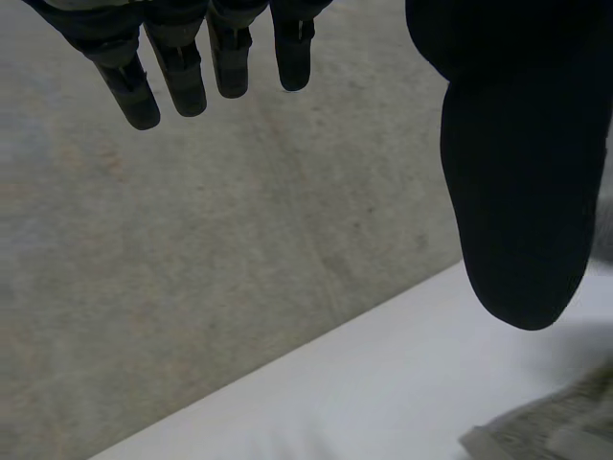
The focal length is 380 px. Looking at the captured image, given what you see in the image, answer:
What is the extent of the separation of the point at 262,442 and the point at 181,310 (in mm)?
273

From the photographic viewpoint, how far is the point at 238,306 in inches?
24.98

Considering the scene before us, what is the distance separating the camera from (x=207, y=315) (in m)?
0.62

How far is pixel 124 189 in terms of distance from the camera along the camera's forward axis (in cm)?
59.7

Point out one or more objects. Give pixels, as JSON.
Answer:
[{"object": "towel", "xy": [546, 432]}]

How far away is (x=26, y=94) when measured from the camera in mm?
567

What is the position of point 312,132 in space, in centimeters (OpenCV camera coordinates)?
(1.0, -18.4, 68.8)

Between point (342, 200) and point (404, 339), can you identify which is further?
point (342, 200)

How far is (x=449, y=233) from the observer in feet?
2.47

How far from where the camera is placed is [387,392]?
0.41 meters

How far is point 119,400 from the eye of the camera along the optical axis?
57.8cm

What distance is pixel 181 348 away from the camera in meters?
0.61

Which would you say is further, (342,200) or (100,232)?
(342,200)

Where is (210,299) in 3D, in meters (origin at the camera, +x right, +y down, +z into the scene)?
(-0.161, 0.110, 0.623)

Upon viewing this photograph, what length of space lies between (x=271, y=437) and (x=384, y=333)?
0.760 ft

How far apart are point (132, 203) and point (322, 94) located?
1.264 ft

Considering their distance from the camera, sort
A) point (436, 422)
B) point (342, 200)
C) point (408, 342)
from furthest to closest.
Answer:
point (342, 200), point (408, 342), point (436, 422)

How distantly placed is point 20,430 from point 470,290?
0.70 m
